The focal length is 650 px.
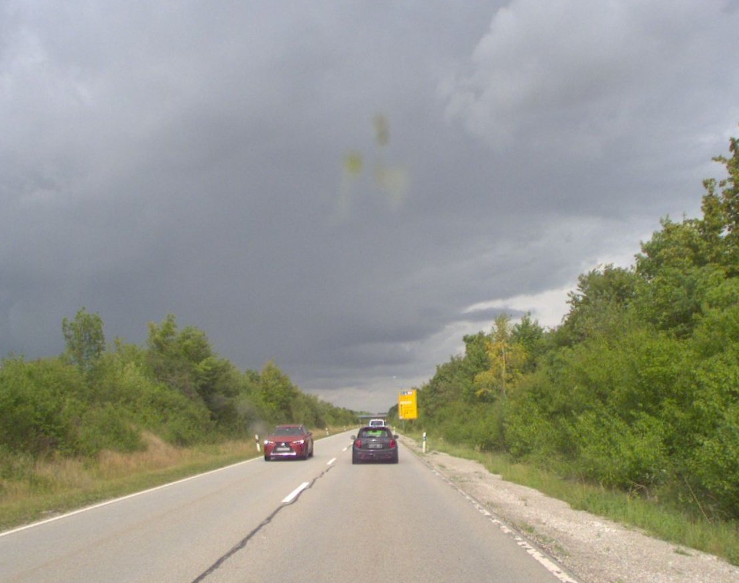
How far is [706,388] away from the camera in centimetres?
1062

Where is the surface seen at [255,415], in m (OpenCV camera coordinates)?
(-9.41, 10.12, 52.30)

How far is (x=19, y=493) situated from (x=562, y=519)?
40.2 feet

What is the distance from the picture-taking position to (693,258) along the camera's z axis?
17.3 metres

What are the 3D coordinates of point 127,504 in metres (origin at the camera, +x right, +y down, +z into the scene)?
(-4.71, 4.06, 12.00)

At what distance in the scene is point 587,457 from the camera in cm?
1573

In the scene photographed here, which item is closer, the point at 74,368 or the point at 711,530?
the point at 711,530

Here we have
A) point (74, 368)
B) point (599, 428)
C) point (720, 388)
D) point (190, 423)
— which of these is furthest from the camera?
point (190, 423)

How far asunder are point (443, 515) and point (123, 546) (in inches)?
188

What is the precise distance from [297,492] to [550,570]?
8.50m

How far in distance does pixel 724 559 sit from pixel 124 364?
3336cm

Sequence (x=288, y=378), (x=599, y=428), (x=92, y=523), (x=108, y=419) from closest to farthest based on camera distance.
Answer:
(x=92, y=523) → (x=599, y=428) → (x=108, y=419) → (x=288, y=378)

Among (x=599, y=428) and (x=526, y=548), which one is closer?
(x=526, y=548)

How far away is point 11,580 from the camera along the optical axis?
6.05 m

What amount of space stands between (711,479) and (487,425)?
69.2 ft

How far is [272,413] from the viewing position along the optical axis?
63.5 m

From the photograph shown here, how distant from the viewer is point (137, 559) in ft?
22.8

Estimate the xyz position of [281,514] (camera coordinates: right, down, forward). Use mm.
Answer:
(-1456, 3614, 10239)

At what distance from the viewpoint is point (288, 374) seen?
73183 mm

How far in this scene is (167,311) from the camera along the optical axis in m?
40.6

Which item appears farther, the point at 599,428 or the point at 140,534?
the point at 599,428

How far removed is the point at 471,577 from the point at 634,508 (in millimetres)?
5870

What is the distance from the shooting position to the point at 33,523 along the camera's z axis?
9.94m
